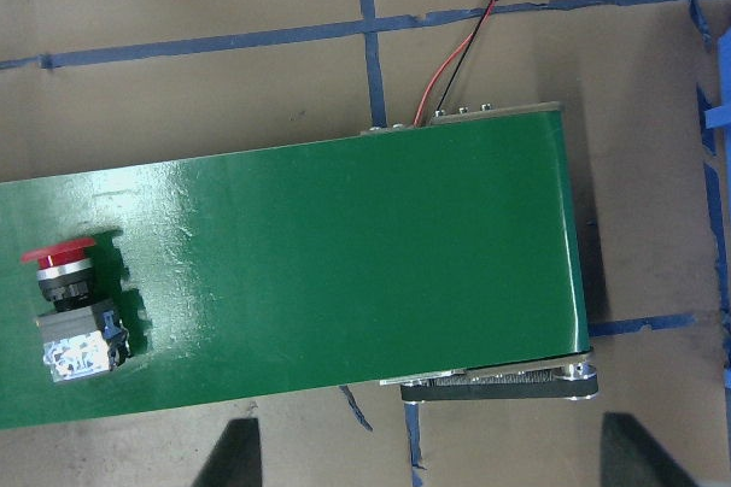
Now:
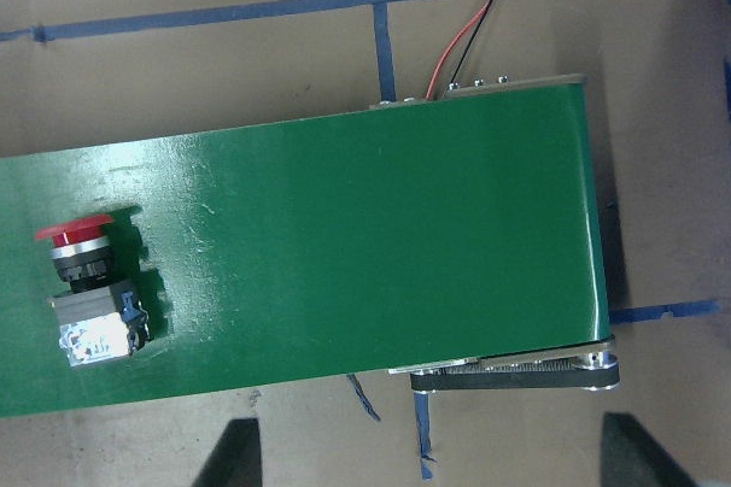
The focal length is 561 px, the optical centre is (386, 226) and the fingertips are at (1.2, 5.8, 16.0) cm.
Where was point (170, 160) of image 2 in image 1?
[150, 186]
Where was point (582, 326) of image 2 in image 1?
[562, 338]
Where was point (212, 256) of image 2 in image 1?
[190, 276]
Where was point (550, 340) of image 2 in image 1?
[532, 352]
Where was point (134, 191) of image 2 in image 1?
[116, 215]
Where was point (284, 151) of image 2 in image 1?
[266, 176]
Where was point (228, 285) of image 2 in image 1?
[205, 303]
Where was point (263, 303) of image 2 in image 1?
[239, 320]
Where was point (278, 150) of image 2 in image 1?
[256, 176]
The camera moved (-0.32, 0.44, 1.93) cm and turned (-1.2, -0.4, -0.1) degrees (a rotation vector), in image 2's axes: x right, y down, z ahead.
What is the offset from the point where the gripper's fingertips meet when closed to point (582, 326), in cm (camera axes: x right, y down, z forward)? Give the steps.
Same point in image 1: (562, 338)
Lens distortion: small, but there's too little parallax to triangulate reliably
Depth ≈ 32.6 cm
Right of the camera = (x − centre x) × depth / focal length = (582 − 386) × 32.6 / 561 = 11.4 cm
Down from the camera = (y − centre y) × depth / focal length = (326 − 226) × 32.6 / 561 = 5.8 cm
Offset = (right, down, depth) − fingertips = (11.4, 5.8, 32.6) − (1.2, 5.8, 16.0) = (10.2, 0.0, 16.6) cm
Between the fingers? no
